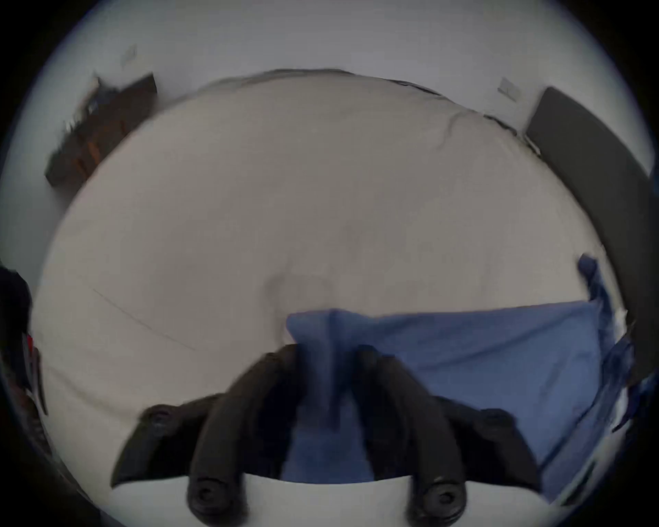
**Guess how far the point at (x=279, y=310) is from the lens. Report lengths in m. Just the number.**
0.106

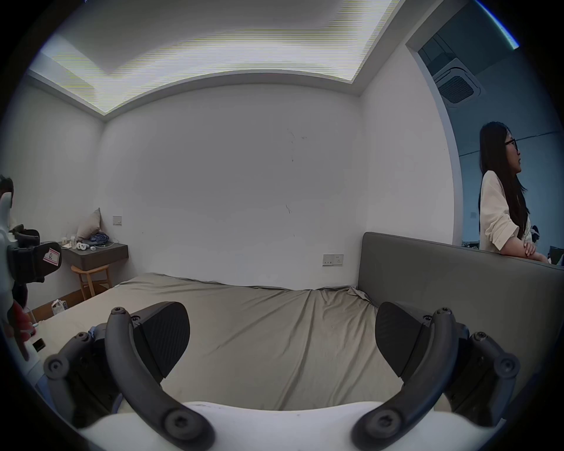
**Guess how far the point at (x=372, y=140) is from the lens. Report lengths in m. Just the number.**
1.173

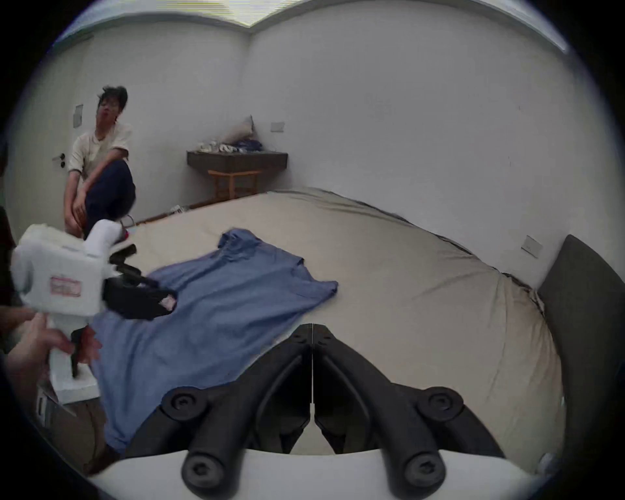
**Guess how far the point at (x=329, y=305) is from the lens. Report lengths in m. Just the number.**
0.432

